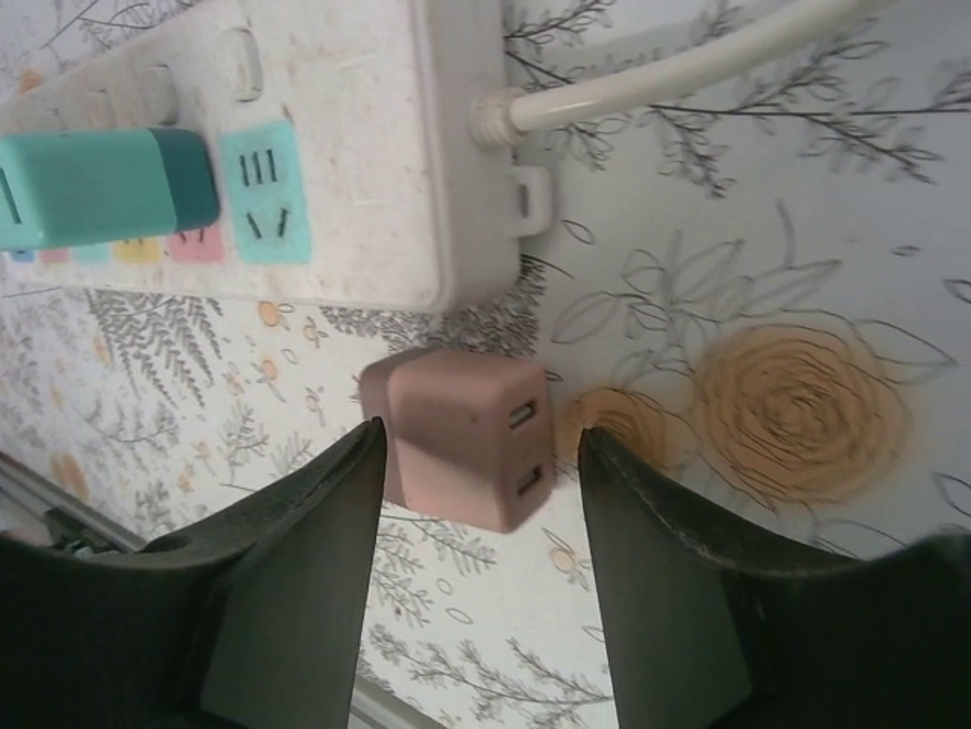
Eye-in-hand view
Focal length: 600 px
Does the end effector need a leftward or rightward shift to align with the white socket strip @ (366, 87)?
Left.
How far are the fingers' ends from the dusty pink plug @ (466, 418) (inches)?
About 0.5 in.
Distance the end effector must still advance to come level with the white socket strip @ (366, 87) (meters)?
About 0.041 m.
